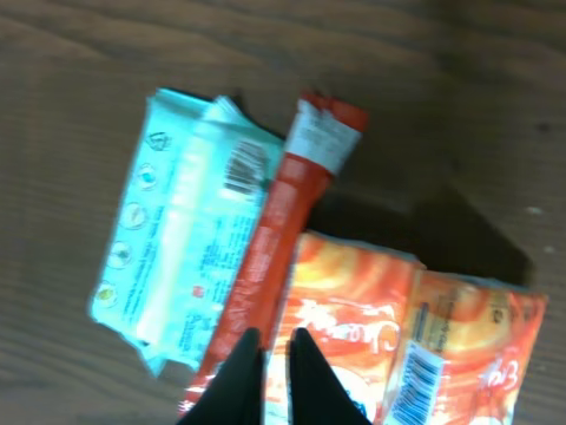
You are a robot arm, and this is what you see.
Say the depth of the surface at (474,18).
A) 17 cm
B) 5 cm
C) 10 cm
D) 3 cm
A) 17 cm
the depth at the surface at (329,167)?
A) 8 cm
B) 35 cm
C) 17 cm
C) 17 cm
I want to know how far the surface at (388,45) is from the camera.
A) 18 cm
B) 36 cm
A) 18 cm
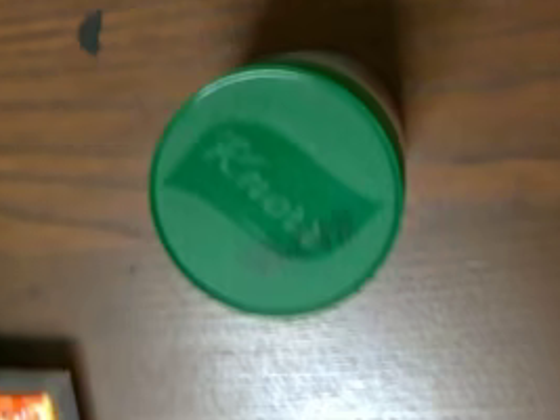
Say the depth of the surface at (386,179).
A) 36 cm
B) 17 cm
B) 17 cm
the depth at the surface at (206,284)?
A) 10 cm
B) 18 cm
B) 18 cm
I want to know how far the surface at (240,131) is from the camera.
A) 17 cm
B) 32 cm
A) 17 cm
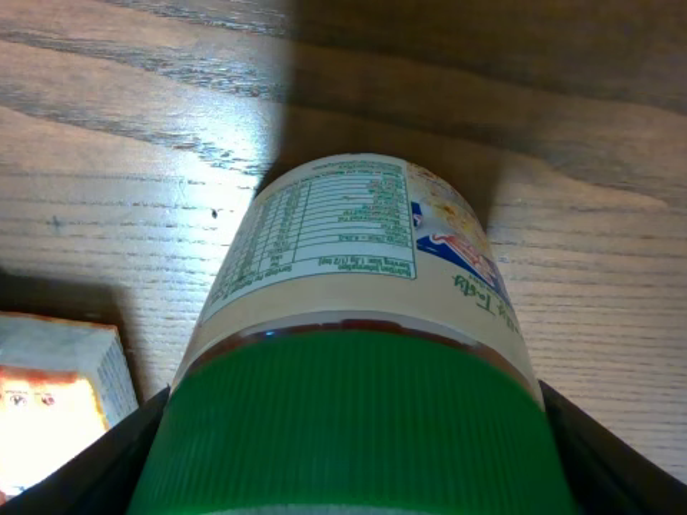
Say the depth of the surface at (5,318).
A) 28 cm
B) 8 cm
C) 15 cm
D) 52 cm
C) 15 cm
the depth at the surface at (626,166)?
A) 11 cm
B) 6 cm
C) 20 cm
D) 3 cm
A) 11 cm
I want to know how far the surface at (298,72) is from the camera.
A) 5 cm
B) 10 cm
B) 10 cm
